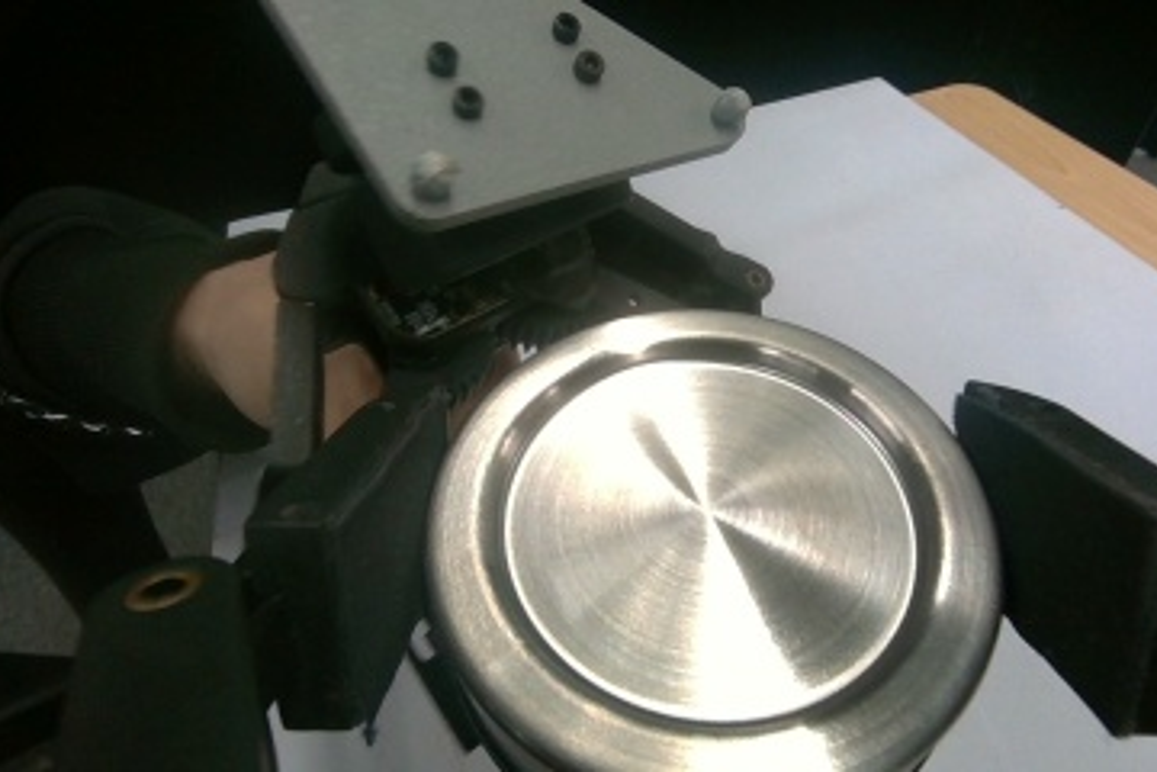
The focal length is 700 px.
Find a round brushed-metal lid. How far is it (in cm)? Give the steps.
Pixel: (715, 538)
Endpoints: (429, 540), (994, 540)
Size in pixels = 994 − 429 = 565 px
Real size ≈ 6.2 cm
Depth = focal length × real size ÷ size in pixels = 700 × 6.2 ÷ 565 = 7.7 cm
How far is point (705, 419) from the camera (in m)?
0.085
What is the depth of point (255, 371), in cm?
19.2
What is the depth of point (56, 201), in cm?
23.2
